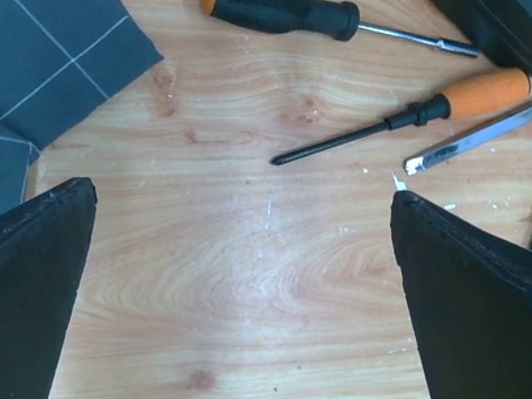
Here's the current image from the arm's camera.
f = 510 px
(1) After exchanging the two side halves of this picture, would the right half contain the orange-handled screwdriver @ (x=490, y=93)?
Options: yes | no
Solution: no
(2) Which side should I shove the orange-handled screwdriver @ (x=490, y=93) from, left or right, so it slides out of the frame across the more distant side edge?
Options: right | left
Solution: right
